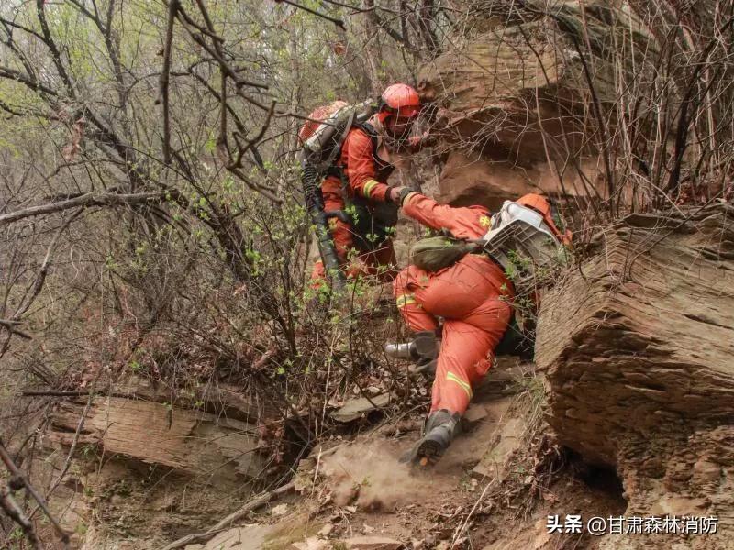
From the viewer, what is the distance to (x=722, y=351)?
311 centimetres

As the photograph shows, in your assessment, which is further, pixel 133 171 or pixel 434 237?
pixel 133 171

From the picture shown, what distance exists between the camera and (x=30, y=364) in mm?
6246

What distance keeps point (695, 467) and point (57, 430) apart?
17.7 ft

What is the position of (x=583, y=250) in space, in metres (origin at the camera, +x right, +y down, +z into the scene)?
(1.09, -0.12, 3.57)

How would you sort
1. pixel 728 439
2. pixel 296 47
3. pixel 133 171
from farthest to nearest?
pixel 296 47, pixel 133 171, pixel 728 439

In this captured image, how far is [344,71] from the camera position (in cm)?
904

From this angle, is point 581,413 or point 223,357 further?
point 223,357

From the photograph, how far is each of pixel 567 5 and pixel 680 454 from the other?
4.24 m

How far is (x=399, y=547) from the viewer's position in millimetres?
4344

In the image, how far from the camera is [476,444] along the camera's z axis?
501cm

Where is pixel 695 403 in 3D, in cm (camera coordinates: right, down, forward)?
(144, 56, 311)

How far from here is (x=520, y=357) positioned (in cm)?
578

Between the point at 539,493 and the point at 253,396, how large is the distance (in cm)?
272

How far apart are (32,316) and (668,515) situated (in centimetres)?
574

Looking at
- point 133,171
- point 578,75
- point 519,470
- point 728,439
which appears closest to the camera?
point 728,439

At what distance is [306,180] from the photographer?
6484 millimetres

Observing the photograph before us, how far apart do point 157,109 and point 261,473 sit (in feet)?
16.0

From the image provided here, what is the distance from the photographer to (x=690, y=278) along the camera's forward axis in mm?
3385

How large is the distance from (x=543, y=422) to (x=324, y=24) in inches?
252

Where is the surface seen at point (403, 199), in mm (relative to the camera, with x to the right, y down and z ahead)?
(308, -644, 6039)

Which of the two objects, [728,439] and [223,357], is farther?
[223,357]

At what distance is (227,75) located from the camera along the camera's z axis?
1.63 metres
